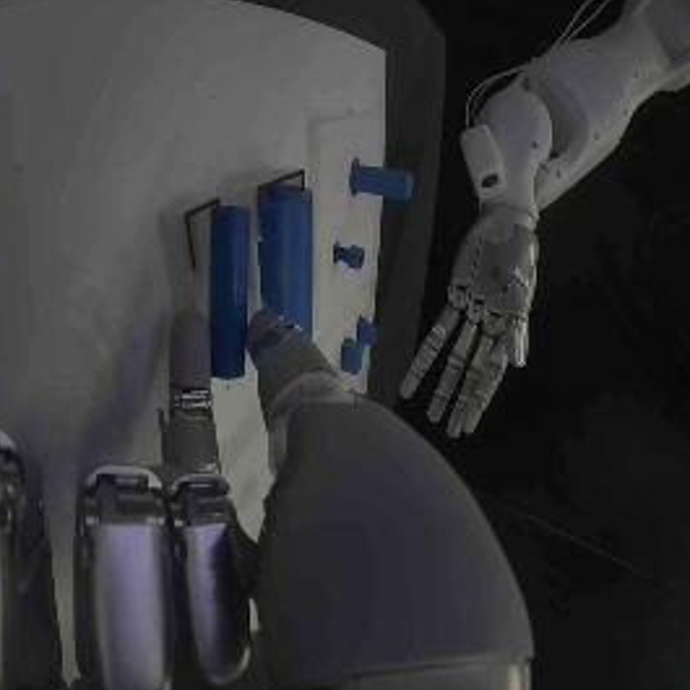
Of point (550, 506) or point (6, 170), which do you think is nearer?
point (6, 170)

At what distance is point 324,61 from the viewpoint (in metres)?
0.215

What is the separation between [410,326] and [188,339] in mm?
603

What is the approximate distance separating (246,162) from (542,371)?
0.790 m

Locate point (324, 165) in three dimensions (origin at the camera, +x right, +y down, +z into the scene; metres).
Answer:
(-0.010, -0.098, 0.232)

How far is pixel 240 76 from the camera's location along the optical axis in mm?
149

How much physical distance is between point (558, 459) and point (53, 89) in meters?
1.006

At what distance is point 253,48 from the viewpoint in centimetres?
15.3

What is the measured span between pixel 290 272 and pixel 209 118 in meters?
0.067

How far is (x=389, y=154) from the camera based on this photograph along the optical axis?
0.374 meters

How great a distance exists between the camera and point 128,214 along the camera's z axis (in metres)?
0.108

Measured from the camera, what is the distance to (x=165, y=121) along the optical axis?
11.5 cm

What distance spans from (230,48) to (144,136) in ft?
0.199

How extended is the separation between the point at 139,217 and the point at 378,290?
339 millimetres

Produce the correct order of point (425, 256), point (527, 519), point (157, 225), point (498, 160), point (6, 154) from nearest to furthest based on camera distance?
point (6, 154), point (157, 225), point (498, 160), point (425, 256), point (527, 519)

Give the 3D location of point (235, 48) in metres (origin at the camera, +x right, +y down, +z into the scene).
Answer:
(-0.043, -0.114, 0.142)

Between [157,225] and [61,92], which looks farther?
[157,225]

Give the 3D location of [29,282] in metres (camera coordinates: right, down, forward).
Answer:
(-0.092, -0.020, 0.077)

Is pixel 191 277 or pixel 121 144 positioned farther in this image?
pixel 191 277

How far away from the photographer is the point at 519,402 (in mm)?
797

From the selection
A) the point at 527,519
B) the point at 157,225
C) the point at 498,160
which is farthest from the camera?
the point at 527,519

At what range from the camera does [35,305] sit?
0.261ft

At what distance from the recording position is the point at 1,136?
0.061 meters
